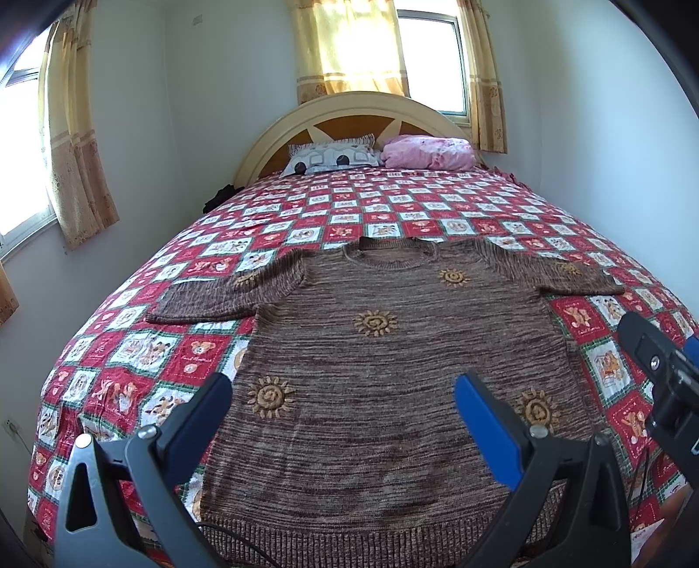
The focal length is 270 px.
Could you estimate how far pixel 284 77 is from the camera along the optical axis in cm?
140.3

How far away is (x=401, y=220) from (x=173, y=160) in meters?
1.95

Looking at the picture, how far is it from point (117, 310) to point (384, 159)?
58.99 inches

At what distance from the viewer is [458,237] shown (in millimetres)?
538

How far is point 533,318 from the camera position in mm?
279

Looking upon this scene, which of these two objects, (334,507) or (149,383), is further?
(149,383)

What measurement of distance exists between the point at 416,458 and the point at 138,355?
0.41 meters

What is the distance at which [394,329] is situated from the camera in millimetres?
320

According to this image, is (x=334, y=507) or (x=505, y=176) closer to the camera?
(x=334, y=507)

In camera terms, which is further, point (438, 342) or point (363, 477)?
point (438, 342)

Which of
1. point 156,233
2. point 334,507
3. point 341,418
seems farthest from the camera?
point 156,233

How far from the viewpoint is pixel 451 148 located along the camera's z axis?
4.198 feet

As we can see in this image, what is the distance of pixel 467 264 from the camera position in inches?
16.31

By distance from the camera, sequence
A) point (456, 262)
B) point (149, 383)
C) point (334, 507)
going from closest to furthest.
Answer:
point (334, 507), point (149, 383), point (456, 262)

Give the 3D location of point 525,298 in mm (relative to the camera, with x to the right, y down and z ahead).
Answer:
(263, 1, 313)

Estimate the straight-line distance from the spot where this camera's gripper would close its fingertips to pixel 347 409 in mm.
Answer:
129

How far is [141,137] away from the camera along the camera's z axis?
1.19 metres

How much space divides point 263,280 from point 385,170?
1151 mm

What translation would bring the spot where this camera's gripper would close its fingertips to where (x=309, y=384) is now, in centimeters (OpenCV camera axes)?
(-3.3, 5.6, 13.6)

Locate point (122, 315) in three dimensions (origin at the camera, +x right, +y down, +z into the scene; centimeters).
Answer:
(-46.3, 3.7, 42.1)

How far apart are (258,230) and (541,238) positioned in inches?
29.88

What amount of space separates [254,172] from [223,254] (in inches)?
57.84

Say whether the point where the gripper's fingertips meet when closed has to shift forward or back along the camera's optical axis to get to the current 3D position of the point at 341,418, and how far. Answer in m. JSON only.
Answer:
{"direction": "forward", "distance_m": 0.100}

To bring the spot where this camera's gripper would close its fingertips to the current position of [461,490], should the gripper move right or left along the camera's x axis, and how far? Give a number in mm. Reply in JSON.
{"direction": "right", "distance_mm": 96}

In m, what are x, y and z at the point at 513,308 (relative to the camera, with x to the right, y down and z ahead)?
(0.232, 0.014, 0.304)

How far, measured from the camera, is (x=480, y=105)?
132.2cm

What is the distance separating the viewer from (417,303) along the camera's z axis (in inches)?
13.99
